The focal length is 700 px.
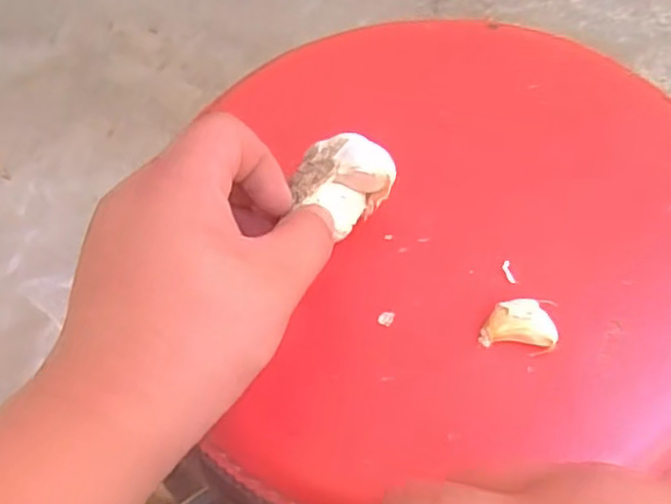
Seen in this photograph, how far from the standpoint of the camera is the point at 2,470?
20.4 cm

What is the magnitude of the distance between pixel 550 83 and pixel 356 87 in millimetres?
99

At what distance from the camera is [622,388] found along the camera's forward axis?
0.280 metres

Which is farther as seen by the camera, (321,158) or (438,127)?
(438,127)

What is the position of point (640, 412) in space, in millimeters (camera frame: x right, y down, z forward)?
(120, 63, 276)

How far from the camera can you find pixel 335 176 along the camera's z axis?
0.963ft

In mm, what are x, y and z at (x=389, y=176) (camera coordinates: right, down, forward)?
(23, -32, 296)

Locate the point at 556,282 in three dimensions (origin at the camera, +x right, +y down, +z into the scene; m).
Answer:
(0.095, 0.013, 0.301)

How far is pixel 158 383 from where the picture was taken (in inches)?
8.67

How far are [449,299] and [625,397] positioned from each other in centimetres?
8.0

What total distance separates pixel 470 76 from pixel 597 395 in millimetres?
175

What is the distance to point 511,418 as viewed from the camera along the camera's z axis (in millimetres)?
275

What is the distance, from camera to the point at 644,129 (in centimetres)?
34.2

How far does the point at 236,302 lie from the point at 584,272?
0.511 feet

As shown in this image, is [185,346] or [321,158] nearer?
[185,346]

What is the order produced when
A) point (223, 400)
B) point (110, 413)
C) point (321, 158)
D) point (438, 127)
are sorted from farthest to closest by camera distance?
point (438, 127) → point (321, 158) → point (223, 400) → point (110, 413)

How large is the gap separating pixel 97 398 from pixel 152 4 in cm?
95.9

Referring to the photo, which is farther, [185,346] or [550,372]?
[550,372]

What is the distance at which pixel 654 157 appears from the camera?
0.334 m

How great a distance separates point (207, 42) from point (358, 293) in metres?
0.798

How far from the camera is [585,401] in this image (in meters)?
0.278

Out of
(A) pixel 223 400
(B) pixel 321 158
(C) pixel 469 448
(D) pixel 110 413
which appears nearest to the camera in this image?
(D) pixel 110 413

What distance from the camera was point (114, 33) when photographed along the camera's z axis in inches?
40.38
